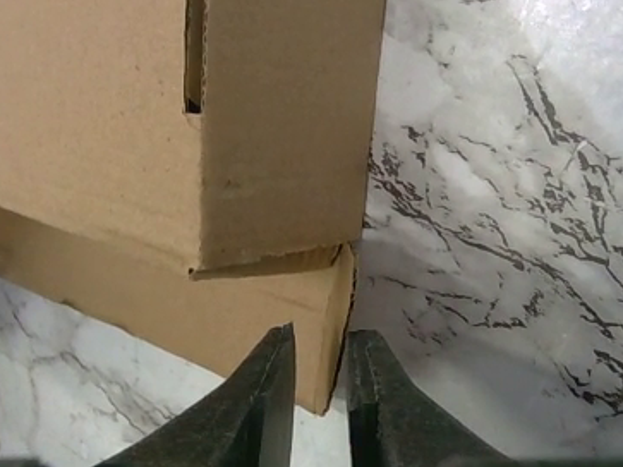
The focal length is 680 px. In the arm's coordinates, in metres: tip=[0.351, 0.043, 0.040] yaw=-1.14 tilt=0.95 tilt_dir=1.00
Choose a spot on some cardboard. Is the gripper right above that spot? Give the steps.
Cardboard: pixel (114, 40)
Where the gripper would land: (389, 318)
Error right in the image ≈ -0.029 m
Error up in the image ≈ 0.063 m
Image right, in the arm's axes = (cos(yaw), sin(yaw)) = (cos(-1.14), sin(-1.14)) = (0.418, -0.909)
Image up, in the arm's axes = (-sin(yaw), cos(yaw)) = (0.909, 0.418)
Move = error right · image right + error up · image up = -0.029 · (0.418, -0.909) + 0.063 · (0.909, 0.418) = (0.045, 0.053) m
Target = tip + move = (0.351, 0.043) + (0.045, 0.053) = (0.396, 0.096) m
Distance to move = √(0.045² + 0.053²) = 0.070 m
Lined up (within 0.02 m)? 0.070 ≥ 0.02, so no
